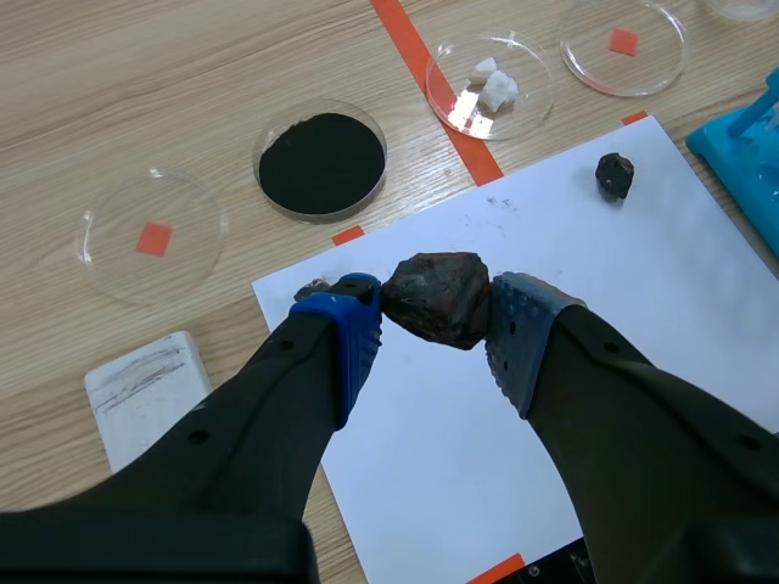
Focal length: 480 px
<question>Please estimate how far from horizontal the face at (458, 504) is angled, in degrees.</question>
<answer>0°.</answer>
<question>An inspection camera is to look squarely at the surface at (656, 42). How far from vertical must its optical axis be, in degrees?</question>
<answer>1°.</answer>
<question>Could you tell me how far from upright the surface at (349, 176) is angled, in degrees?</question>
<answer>88°.</answer>
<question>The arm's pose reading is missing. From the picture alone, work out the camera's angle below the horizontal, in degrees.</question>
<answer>71°.</answer>
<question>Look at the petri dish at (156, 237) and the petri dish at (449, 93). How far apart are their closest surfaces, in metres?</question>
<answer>0.161 m.</answer>
